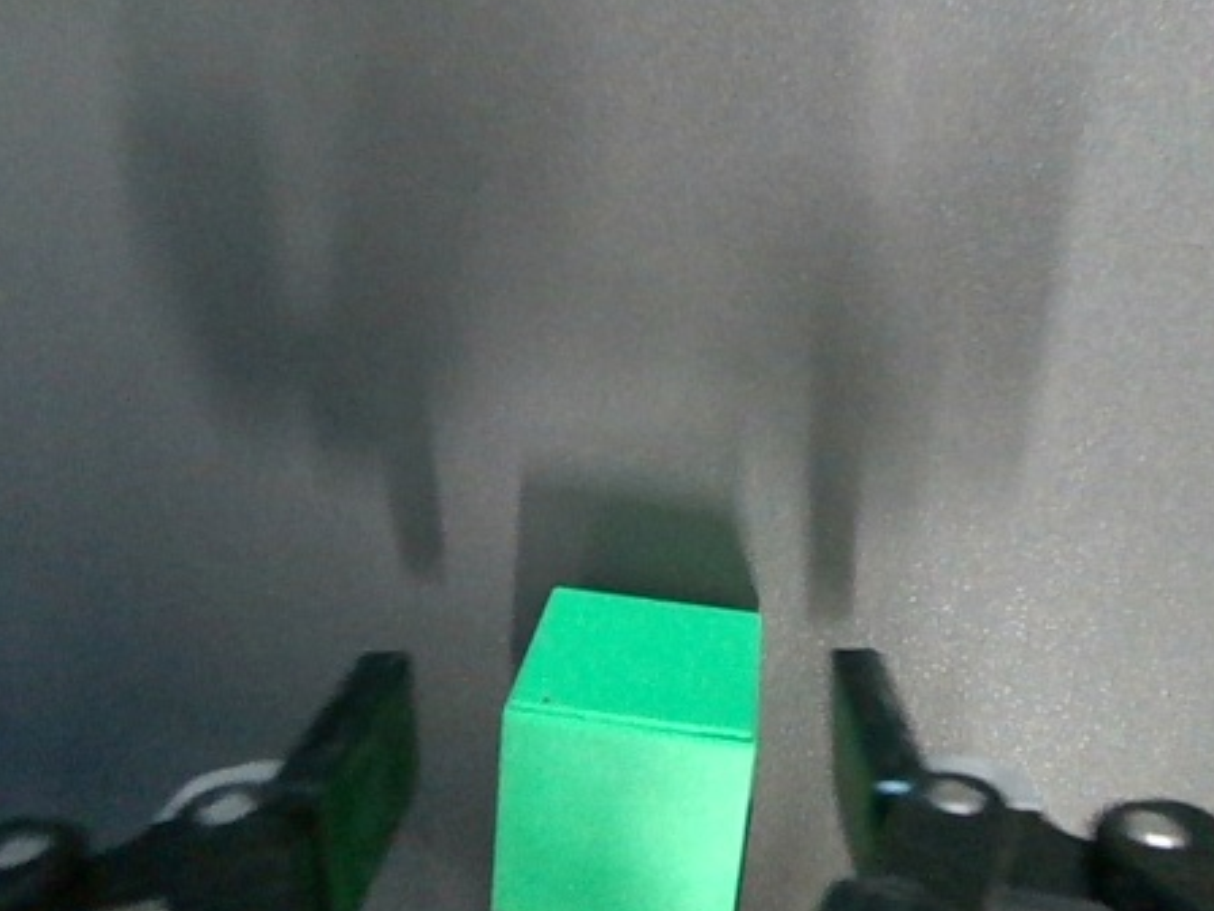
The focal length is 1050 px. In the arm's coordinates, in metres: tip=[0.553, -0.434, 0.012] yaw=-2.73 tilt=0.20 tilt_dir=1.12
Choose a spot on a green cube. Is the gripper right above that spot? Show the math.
Green cube: at (630, 741)
Where the gripper would land: (622, 745)
Offset right in the image ≈ 0.006 m
Offset up in the image ≈ 0.016 m
Image right, in the arm's axes = (cos(yaw), sin(yaw)) = (cos(-2.73), sin(-2.73)) = (-0.916, -0.400)
Image up, in the arm's axes = (-sin(yaw), cos(yaw)) = (0.400, -0.916)
Move = offset right * image right + offset up * image up = 0.006 * (-0.916, -0.400) + 0.016 * (0.400, -0.916) = (0.001, -0.017) m
Goal = tip + move = (0.553, -0.434) + (0.001, -0.017) = (0.554, -0.451) m
Distance to move = sqrt(0.001^2 + (-0.017)^2) = 0.017 m
Lined up (within 0.02 m)? 0.017 < 0.02, so yes
